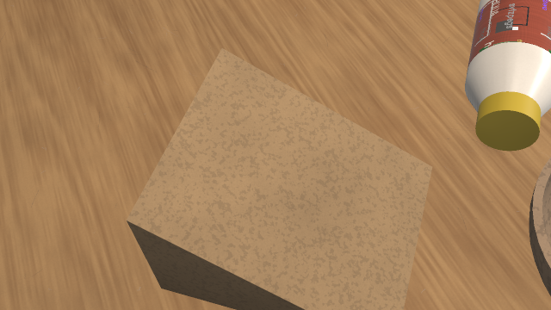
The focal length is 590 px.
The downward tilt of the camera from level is 51 degrees.
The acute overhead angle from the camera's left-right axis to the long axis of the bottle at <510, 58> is 72 degrees.
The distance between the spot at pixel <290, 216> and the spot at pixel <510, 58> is 138 millimeters.
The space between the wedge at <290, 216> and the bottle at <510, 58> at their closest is 28 millimeters.
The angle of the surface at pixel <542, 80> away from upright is 45 degrees.
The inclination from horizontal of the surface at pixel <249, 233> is 29 degrees.
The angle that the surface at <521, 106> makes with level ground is 12 degrees.
